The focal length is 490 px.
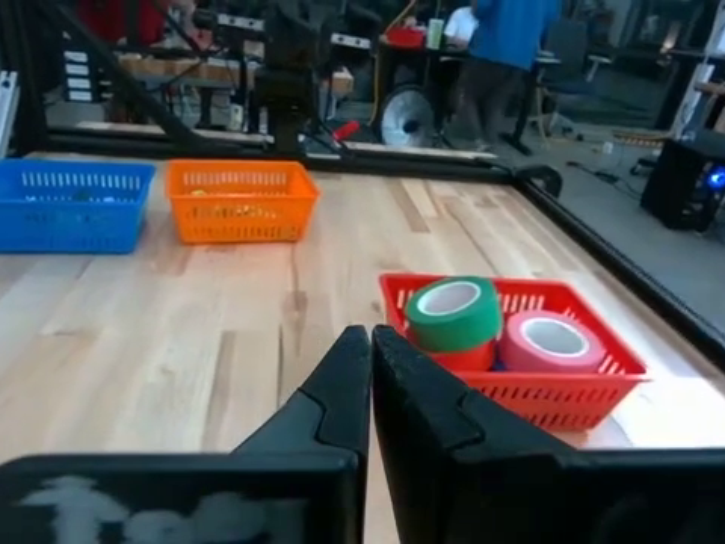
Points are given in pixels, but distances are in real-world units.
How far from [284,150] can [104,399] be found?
50.2 cm

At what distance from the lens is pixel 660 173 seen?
126.43 inches

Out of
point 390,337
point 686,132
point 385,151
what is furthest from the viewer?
point 686,132

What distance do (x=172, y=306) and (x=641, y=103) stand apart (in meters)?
5.347

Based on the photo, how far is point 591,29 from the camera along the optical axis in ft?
14.515

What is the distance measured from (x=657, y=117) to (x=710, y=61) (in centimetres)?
121.0

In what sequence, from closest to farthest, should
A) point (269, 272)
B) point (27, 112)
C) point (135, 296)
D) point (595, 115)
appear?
1. point (135, 296)
2. point (269, 272)
3. point (27, 112)
4. point (595, 115)

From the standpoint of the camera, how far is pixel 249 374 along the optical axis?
0.336m

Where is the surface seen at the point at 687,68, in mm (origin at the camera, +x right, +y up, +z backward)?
(2858, 1791, -4459)

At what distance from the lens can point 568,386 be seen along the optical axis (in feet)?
0.978

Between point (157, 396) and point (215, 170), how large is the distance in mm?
316

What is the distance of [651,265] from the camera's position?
8.494 feet

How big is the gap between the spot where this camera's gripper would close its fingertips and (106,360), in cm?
28.4

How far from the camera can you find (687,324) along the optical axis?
45.2 centimetres

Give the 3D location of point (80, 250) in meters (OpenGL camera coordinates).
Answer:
(-0.262, 0.020, -0.438)

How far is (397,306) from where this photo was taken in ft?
1.203

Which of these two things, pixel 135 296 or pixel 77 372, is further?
pixel 135 296

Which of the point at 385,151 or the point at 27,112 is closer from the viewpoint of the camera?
the point at 27,112

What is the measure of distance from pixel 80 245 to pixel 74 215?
3.4 centimetres

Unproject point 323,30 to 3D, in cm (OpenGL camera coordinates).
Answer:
(-4.4, 27.0, -54.5)

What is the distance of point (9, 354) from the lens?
0.318 meters

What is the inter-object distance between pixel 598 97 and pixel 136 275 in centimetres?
519.4

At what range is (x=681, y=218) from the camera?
3.047 m

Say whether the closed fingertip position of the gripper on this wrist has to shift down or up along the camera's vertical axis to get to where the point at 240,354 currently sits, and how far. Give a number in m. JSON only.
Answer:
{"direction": "down", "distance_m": 0.042}

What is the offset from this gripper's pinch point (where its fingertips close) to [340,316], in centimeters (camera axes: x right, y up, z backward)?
(-2.3, -2.0, -30.3)

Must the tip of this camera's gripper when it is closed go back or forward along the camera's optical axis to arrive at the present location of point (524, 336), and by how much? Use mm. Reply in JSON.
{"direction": "forward", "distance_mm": 218}
